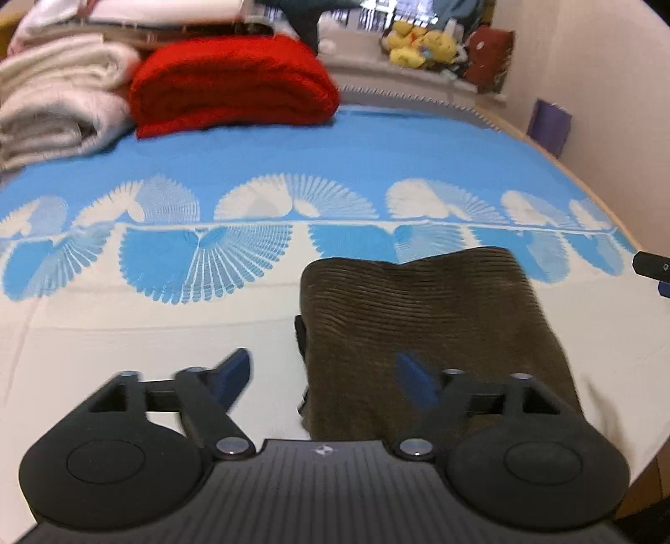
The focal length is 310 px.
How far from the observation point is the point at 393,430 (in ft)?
0.728

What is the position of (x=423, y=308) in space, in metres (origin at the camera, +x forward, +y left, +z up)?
(0.324, -0.102, -0.032)

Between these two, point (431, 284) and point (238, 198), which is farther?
point (238, 198)

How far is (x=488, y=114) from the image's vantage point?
1.195 m

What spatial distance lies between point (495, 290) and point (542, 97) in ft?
5.042

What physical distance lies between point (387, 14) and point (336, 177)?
185.0cm

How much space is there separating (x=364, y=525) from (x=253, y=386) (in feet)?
0.920

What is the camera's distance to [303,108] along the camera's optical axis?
29.25 inches

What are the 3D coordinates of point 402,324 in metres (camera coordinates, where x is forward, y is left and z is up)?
(0.303, -0.074, -0.045)

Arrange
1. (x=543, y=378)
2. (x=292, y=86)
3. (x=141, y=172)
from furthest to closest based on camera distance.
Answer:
(x=292, y=86)
(x=141, y=172)
(x=543, y=378)

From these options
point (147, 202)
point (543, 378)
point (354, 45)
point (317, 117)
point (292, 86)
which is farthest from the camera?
point (354, 45)

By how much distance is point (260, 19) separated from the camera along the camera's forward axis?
2.046ft

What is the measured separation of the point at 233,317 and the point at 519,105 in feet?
5.390

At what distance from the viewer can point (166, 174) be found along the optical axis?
1.844ft

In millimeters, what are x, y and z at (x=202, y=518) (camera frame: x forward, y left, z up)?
(39, 22, -41)

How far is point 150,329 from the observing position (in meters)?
0.325

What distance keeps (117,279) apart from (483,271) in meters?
0.483

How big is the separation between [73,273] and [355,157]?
617mm

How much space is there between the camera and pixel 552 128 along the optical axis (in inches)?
40.46

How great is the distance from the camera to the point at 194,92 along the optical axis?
63.2 cm

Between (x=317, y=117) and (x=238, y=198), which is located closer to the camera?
(x=238, y=198)

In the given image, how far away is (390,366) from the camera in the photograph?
0.264 metres

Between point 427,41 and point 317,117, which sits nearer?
point 317,117
